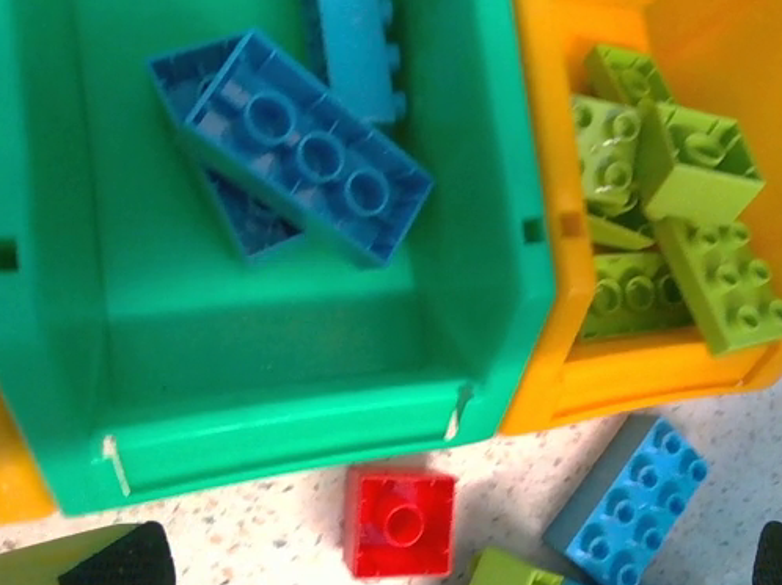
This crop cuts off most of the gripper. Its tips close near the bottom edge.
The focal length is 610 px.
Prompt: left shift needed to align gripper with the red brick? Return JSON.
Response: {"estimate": true}

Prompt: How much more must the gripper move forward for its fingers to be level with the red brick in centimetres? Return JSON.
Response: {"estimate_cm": 7.8}

